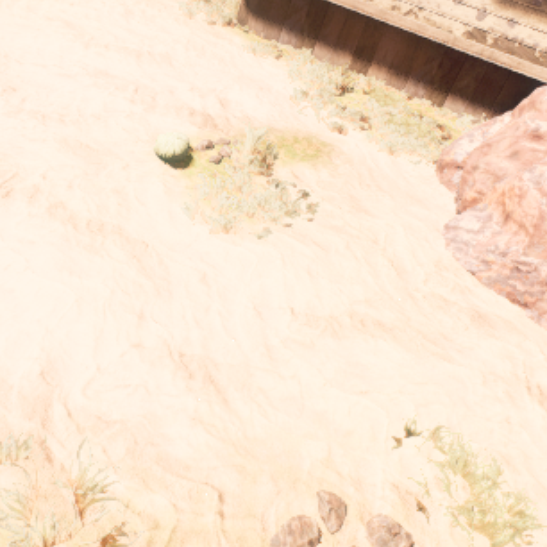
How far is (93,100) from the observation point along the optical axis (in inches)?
213

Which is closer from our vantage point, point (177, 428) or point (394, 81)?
point (177, 428)

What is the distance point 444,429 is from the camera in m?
3.70

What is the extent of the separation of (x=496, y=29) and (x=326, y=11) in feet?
7.39

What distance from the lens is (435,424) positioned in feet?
12.2

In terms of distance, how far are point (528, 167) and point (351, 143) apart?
6.26ft

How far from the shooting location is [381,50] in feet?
25.7

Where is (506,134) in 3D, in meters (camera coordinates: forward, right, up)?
(5.54, 2.18, 1.35)

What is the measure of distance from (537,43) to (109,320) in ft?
20.8

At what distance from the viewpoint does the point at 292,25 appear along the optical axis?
812 cm

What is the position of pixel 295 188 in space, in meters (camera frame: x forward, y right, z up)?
(5.30, 0.19, 0.82)

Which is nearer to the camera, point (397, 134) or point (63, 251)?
point (63, 251)

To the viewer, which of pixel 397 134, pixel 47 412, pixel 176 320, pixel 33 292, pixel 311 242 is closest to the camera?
pixel 47 412

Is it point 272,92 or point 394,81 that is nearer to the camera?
point 272,92

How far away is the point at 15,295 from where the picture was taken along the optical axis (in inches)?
133

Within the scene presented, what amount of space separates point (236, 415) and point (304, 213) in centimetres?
218

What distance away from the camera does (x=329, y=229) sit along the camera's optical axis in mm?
4974

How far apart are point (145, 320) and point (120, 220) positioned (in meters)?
0.99

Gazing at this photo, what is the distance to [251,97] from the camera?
21.6 ft

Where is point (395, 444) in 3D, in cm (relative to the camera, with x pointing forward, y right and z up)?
(353, 66, -92)

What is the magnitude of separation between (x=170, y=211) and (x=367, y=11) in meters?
4.73

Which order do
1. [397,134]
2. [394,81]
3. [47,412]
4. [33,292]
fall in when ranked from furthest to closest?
[394,81] → [397,134] → [33,292] → [47,412]

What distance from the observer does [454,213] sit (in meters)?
5.86
